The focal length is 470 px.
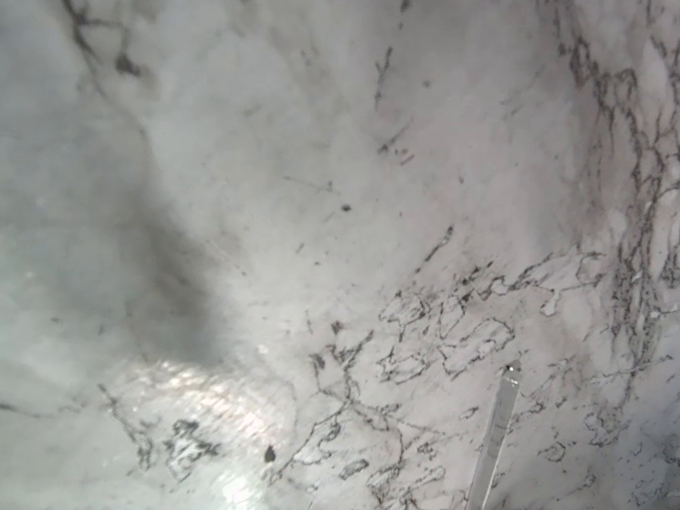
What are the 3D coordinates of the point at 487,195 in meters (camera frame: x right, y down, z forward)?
(0.038, -0.014, 0.115)

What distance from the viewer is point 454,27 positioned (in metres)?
0.096

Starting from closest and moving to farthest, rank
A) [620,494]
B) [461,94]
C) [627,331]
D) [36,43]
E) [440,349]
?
1. [36,43]
2. [461,94]
3. [440,349]
4. [627,331]
5. [620,494]

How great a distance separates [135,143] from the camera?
9.0 cm

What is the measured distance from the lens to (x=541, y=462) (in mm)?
175

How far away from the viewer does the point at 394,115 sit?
100 millimetres

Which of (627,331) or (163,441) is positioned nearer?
(163,441)

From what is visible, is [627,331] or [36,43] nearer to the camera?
[36,43]

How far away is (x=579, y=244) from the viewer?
13.1 centimetres

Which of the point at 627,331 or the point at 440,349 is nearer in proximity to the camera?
the point at 440,349

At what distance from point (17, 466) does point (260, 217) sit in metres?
0.072

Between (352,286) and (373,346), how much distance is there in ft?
0.063

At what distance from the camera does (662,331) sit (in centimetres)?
16.3

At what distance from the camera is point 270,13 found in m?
0.087

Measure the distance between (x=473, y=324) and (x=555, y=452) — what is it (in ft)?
0.277

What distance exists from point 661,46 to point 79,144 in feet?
0.429

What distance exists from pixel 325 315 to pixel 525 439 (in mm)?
101

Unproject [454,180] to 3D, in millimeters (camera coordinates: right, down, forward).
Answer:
(28, -16, 110)

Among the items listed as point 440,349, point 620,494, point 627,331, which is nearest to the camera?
point 440,349

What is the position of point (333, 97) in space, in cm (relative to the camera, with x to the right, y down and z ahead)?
(0.0, -2.9, 9.5)

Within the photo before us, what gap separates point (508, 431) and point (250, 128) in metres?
0.130

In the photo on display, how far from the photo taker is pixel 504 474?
0.558 feet

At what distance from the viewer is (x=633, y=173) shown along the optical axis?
12.6 centimetres
